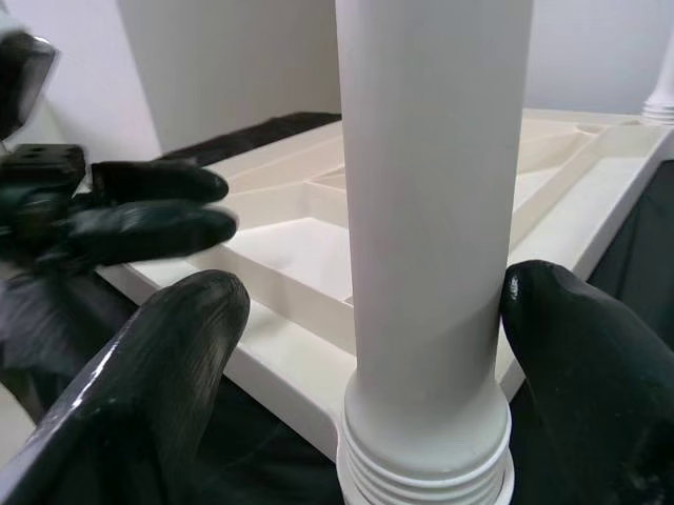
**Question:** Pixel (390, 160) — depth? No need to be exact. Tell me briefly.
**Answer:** The distance from the camera to pixel (390, 160) is 0.07 m.

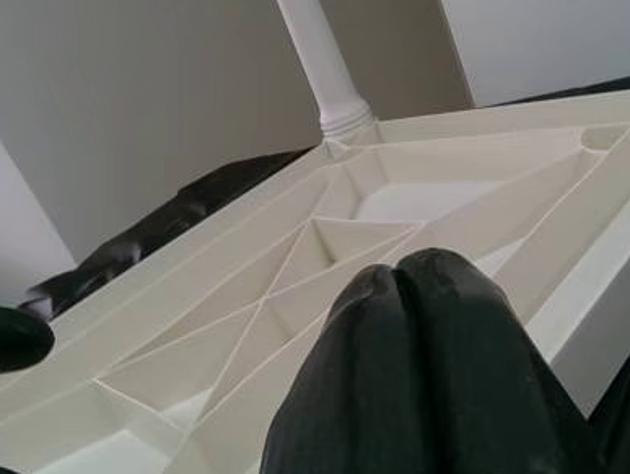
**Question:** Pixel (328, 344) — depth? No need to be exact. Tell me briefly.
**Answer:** The distance from the camera to pixel (328, 344) is 0.07 m.

